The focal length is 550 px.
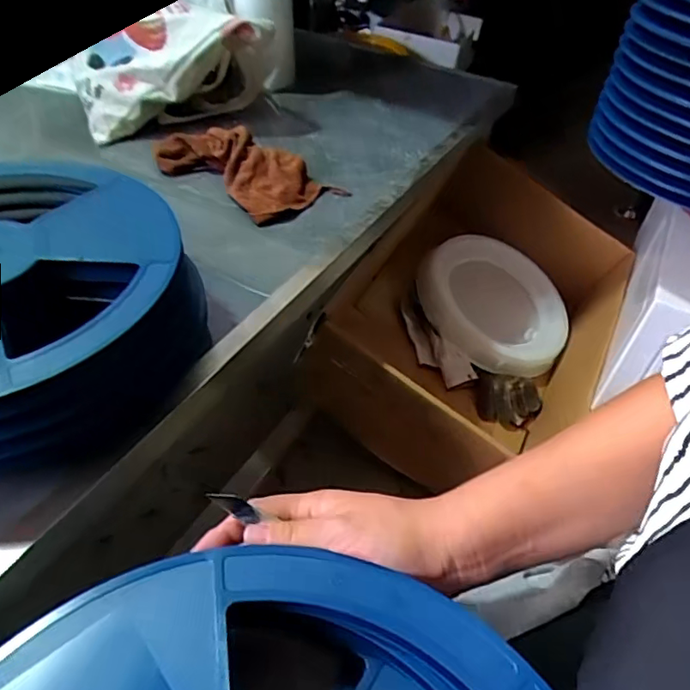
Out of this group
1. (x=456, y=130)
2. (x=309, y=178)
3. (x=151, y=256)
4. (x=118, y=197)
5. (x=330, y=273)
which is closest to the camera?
(x=151, y=256)

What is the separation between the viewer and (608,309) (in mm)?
1155

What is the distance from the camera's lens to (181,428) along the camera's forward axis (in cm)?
93.0

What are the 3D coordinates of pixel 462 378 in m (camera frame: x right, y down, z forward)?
(0.217, 0.061, 1.020)

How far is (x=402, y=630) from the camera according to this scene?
27.8cm

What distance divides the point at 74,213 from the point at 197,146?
314 mm

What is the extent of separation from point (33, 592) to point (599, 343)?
110.4 cm

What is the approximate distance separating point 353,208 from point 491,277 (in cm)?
51.7

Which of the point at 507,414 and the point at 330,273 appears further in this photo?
the point at 507,414

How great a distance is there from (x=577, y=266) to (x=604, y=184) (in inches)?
17.47

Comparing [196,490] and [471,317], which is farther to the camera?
[471,317]

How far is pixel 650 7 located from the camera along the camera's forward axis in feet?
1.940

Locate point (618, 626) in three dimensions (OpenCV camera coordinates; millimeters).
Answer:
(123, 126, 248)

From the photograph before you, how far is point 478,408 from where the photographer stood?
101.1 centimetres

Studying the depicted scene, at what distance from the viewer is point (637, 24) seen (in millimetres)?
625

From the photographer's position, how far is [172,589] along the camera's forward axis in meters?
0.278

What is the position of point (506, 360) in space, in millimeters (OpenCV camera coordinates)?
(316, 29, 1074)

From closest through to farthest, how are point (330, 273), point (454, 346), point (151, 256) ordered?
point (151, 256), point (330, 273), point (454, 346)

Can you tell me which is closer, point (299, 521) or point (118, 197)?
point (299, 521)

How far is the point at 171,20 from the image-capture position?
2.756 ft

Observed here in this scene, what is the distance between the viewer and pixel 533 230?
1.168m

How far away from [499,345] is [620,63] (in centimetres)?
54.2

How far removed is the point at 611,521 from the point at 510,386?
725 mm
